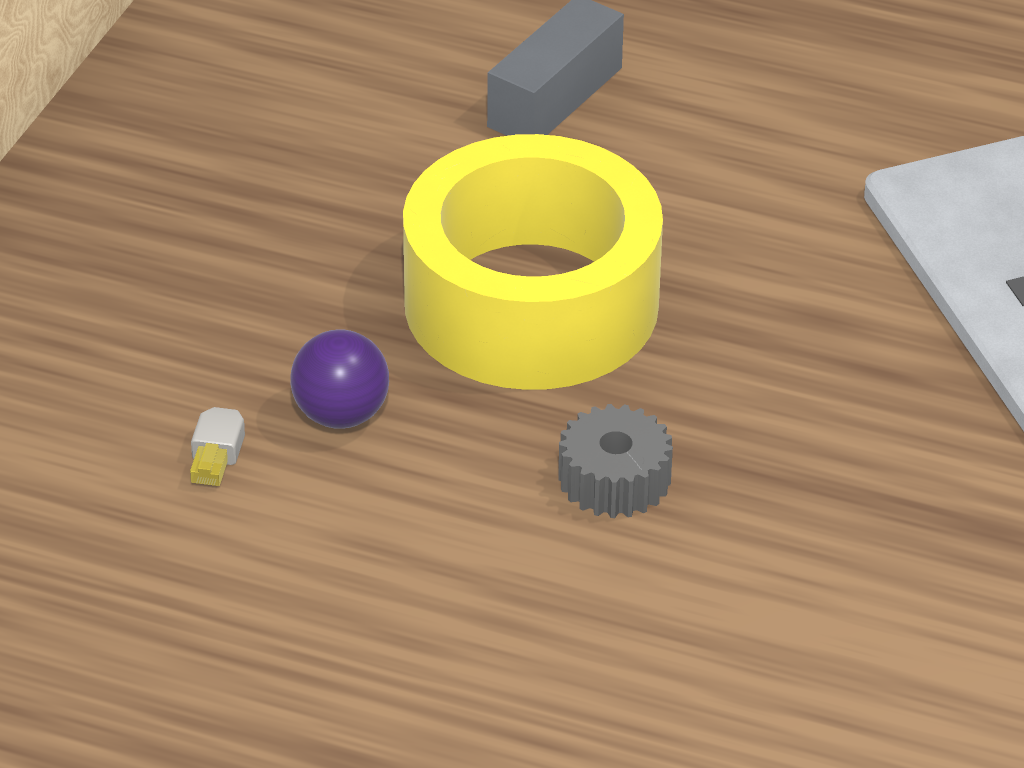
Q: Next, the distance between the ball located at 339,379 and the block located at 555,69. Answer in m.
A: 0.22
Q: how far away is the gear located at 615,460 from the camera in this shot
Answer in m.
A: 1.42
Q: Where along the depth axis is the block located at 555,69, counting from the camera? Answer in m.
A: 1.59
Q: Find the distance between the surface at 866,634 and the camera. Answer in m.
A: 1.38
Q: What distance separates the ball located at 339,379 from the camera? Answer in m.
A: 1.44
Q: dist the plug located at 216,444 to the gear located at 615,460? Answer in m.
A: 0.16
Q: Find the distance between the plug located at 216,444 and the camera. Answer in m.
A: 1.44
